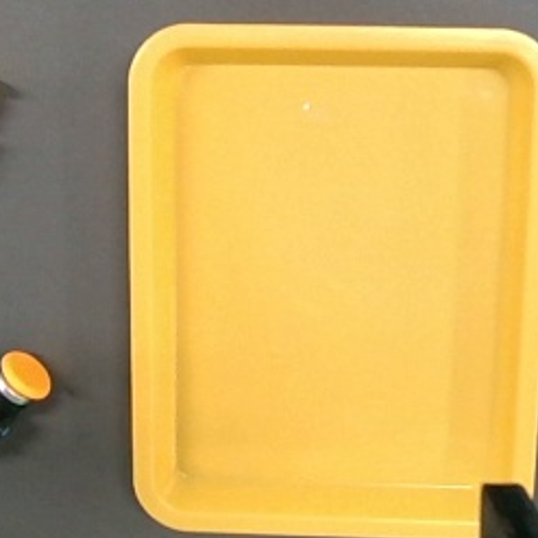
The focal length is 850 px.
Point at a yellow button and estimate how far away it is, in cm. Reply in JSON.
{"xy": [27, 375], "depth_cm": 56.7}
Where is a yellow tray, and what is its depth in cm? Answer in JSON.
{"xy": [340, 186], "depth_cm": 55.6}
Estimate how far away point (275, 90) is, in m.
0.550
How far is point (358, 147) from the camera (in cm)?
55.2
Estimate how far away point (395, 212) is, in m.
0.557
